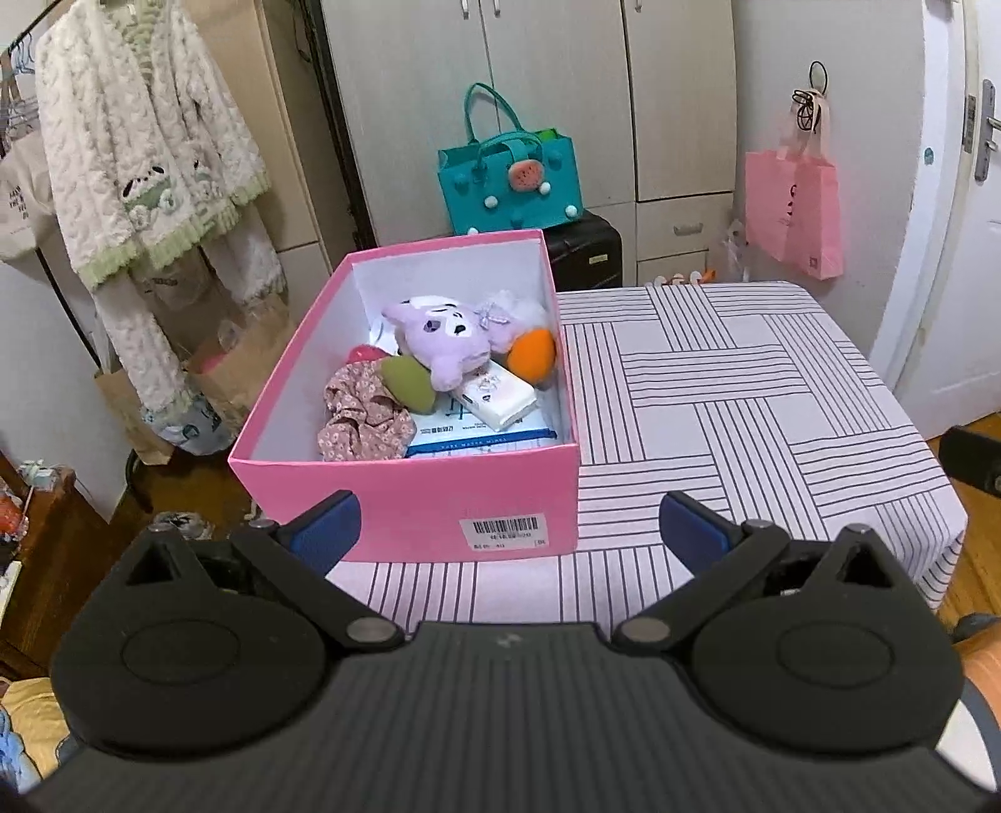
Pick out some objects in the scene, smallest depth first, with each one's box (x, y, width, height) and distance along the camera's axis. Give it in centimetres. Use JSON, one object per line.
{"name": "pink box", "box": [229, 231, 351, 331], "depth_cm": 25.5}
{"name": "purple plush toy", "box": [383, 302, 141, 90], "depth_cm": 35.4}
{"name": "green plush toy", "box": [380, 355, 57, 60], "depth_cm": 36.6}
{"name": "white tissue pack", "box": [452, 361, 85, 71], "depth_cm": 36.9}
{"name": "orange plush ball", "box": [506, 328, 50, 57], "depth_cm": 38.2}
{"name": "pink tote bag", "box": [745, 91, 98, 188], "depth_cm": 89.0}
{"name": "teal felt handbag", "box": [439, 83, 144, 152], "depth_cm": 89.2}
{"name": "brown paper bag", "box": [188, 295, 109, 135], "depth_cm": 97.3}
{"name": "brown paper bag", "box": [94, 370, 81, 96], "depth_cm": 98.8}
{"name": "black suitcase", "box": [544, 211, 79, 80], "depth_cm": 100.7}

